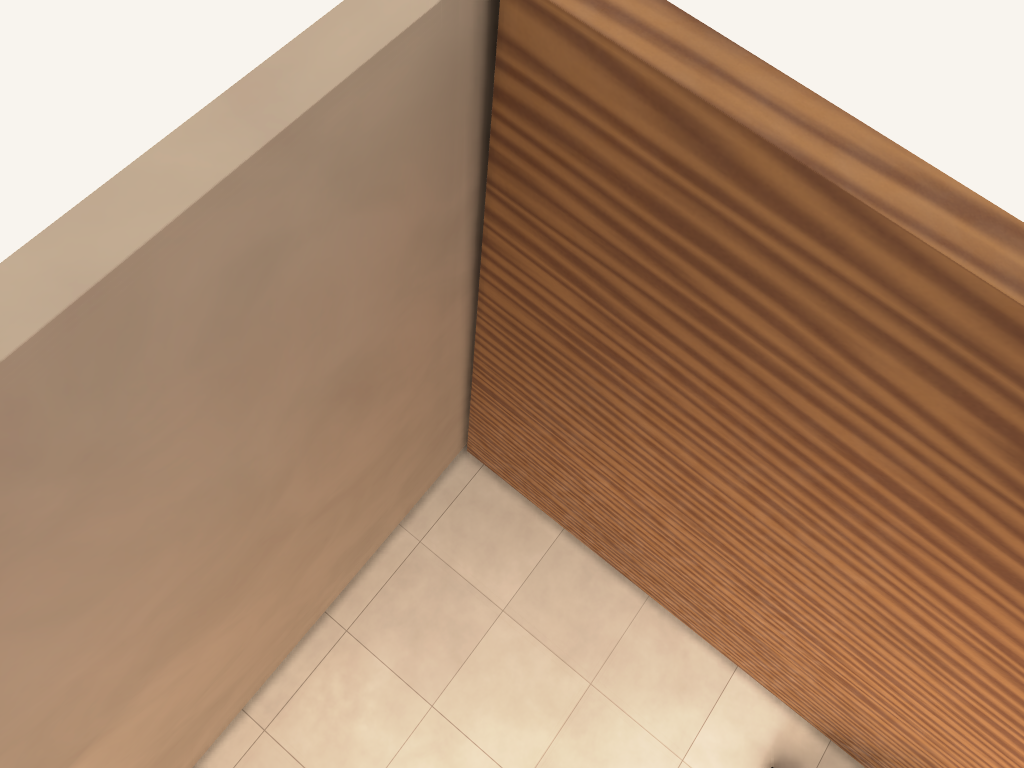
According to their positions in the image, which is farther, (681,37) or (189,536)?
(189,536)

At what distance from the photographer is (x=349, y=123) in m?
0.757

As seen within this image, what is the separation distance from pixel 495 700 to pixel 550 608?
413 millimetres

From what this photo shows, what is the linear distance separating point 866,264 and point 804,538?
32.65 inches

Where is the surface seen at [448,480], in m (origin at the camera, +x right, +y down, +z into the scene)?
(-0.280, 0.425, 2.874)

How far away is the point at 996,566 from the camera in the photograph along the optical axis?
1.040m

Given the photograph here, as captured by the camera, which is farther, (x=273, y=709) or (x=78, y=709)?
(x=273, y=709)

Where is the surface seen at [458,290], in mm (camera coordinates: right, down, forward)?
(-121, -211, 1470)

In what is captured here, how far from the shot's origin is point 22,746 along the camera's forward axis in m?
1.091

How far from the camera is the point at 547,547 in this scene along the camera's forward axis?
2.810 meters

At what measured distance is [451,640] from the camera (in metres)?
2.650

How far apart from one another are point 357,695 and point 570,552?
1.021 m

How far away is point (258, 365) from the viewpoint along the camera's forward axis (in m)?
0.937

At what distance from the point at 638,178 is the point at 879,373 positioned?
42.0 cm

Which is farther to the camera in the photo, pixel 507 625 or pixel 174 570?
pixel 507 625

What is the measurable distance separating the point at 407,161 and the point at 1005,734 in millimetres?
1803

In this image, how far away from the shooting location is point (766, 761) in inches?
102.05

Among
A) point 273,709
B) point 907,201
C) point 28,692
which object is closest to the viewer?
point 907,201

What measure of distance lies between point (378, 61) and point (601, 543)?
2194 millimetres

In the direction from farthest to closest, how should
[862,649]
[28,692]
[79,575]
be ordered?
[862,649]
[28,692]
[79,575]

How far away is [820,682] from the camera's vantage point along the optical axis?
2.128 metres

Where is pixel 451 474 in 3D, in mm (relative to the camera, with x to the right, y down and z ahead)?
(-267, 400, 2884)

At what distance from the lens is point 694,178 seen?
2.726ft
